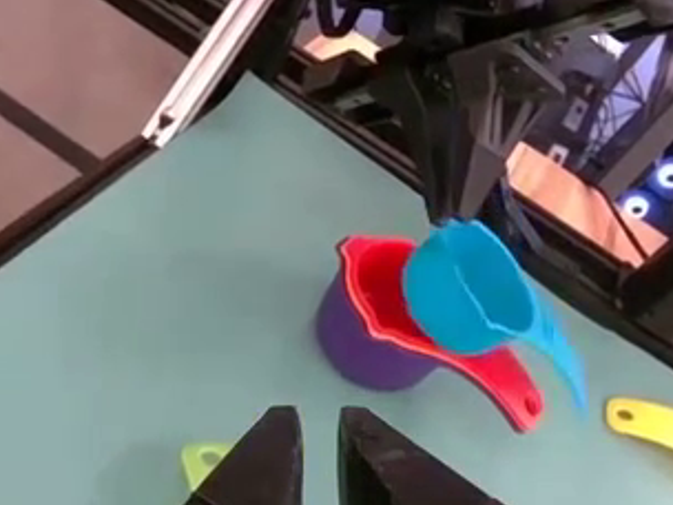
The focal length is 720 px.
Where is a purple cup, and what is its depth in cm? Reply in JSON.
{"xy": [353, 344], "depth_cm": 41.6}
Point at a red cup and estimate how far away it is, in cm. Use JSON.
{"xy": [386, 289], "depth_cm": 41.0}
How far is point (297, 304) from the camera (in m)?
0.467
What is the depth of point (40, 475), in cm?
34.6
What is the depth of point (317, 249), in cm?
50.4
